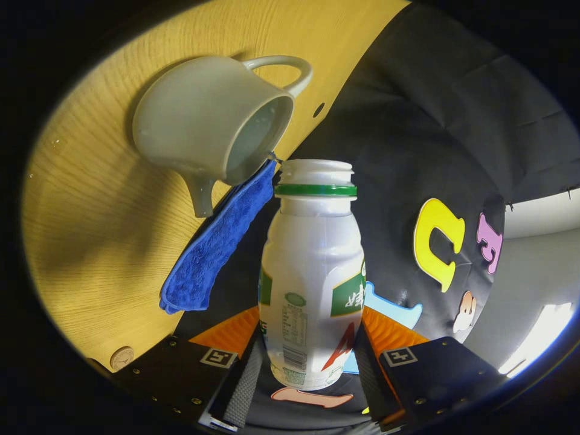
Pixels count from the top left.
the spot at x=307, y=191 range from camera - 8.0 cm
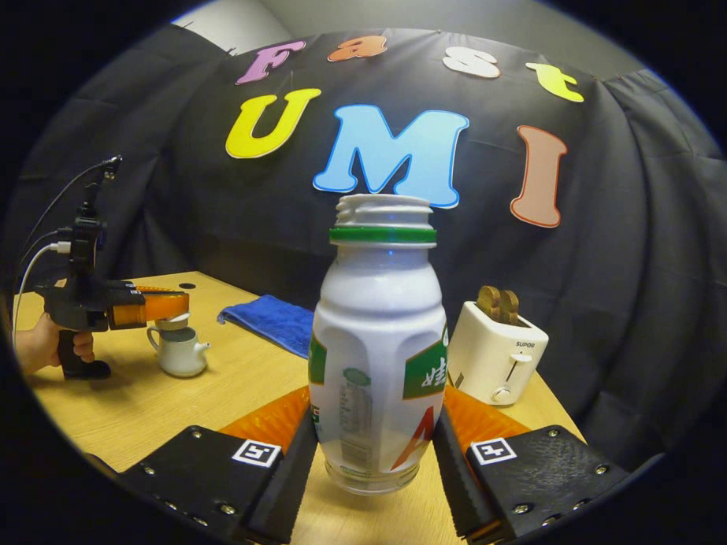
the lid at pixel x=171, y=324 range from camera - 24.7 cm
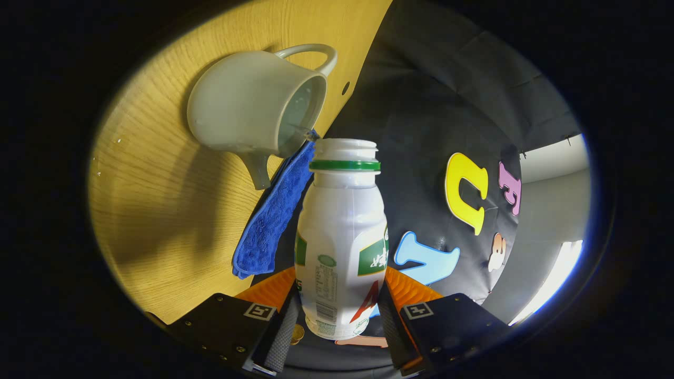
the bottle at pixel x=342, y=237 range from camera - 7.8 cm
